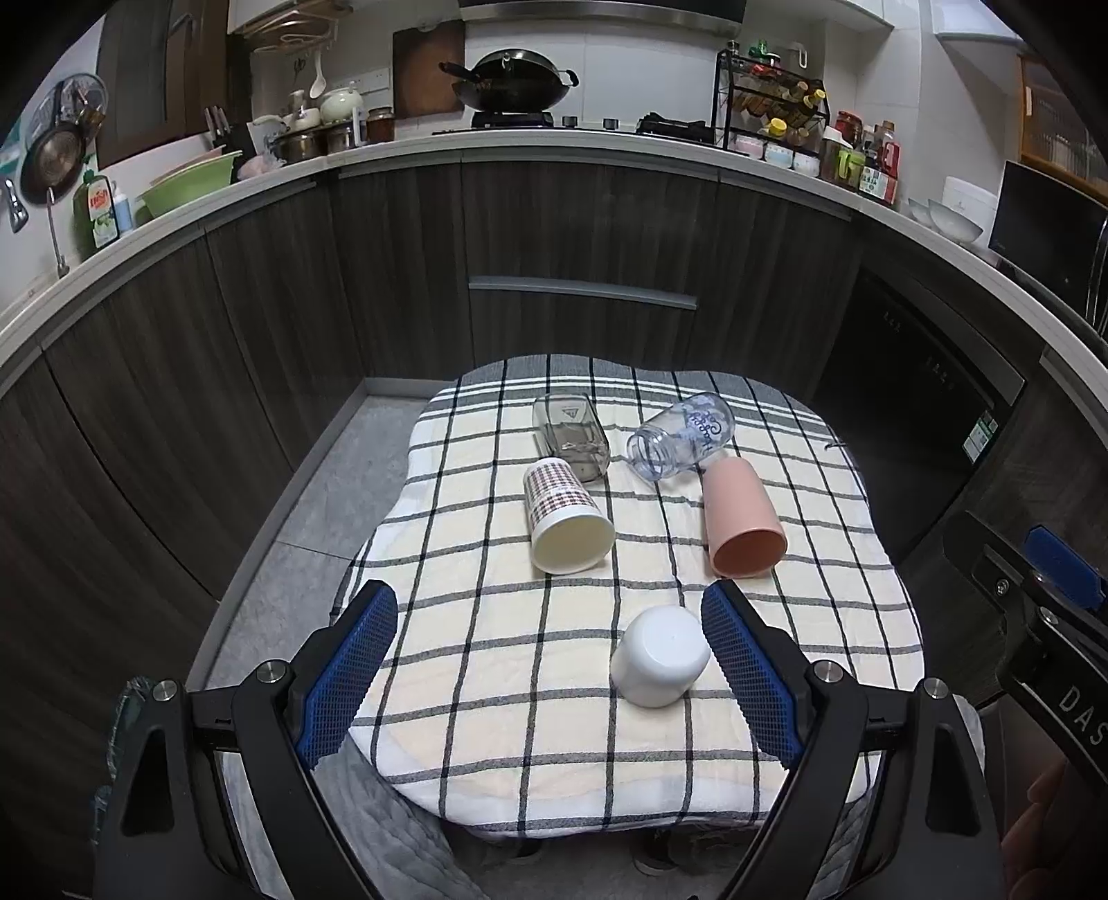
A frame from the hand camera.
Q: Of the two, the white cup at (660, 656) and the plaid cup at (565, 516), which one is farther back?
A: The plaid cup
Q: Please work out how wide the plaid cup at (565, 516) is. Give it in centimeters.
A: Approx. 6.7cm
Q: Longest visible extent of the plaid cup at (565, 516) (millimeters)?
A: Approx. 107mm
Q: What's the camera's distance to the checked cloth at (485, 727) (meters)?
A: Approx. 0.275m
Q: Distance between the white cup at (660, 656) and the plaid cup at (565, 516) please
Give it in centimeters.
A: Approx. 13.2cm
